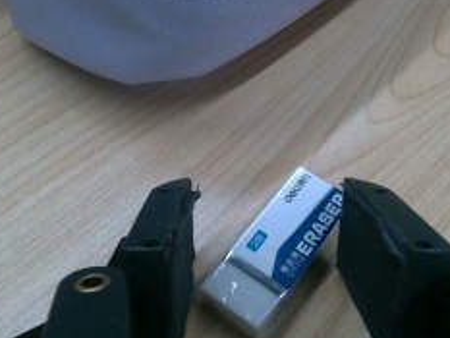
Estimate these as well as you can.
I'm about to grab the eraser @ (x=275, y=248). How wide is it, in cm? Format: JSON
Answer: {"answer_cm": 1.8}
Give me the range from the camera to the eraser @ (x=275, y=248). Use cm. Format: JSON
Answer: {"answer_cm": 10.4}
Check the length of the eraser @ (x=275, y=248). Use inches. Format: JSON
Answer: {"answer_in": 1.6}
